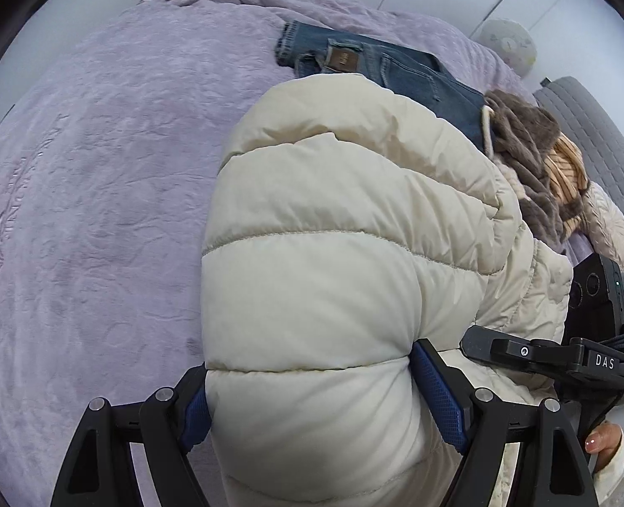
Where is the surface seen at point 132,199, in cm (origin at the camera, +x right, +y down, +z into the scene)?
(-17.5, -5.5, 20.4)

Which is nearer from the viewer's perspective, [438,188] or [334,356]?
[334,356]

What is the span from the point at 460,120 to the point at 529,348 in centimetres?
46.8

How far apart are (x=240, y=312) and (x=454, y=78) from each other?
0.67m

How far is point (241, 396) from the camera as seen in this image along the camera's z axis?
77 millimetres

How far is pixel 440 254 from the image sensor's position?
0.11 meters

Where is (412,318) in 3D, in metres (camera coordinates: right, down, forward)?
(0.041, 0.027, 0.099)

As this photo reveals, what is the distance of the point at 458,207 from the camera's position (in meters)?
0.12

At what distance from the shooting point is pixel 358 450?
7.0 centimetres

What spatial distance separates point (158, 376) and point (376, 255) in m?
0.19

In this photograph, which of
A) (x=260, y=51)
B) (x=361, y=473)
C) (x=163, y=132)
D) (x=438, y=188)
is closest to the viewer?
(x=361, y=473)

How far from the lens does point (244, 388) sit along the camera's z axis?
7.7 centimetres

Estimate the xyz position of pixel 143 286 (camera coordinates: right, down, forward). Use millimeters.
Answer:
(-143, 25, 186)

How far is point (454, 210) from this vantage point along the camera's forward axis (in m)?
0.11

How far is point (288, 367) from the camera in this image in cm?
7.7

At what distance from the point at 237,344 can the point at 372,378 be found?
0.05 meters

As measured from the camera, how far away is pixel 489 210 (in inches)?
5.06

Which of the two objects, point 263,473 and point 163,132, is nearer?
point 263,473

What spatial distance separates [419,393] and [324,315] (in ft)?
0.19

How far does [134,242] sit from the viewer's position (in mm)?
194

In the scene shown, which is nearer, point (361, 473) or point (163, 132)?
point (361, 473)

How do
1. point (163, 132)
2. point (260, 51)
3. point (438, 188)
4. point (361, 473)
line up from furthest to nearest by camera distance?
point (260, 51)
point (163, 132)
point (438, 188)
point (361, 473)

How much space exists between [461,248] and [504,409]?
83mm
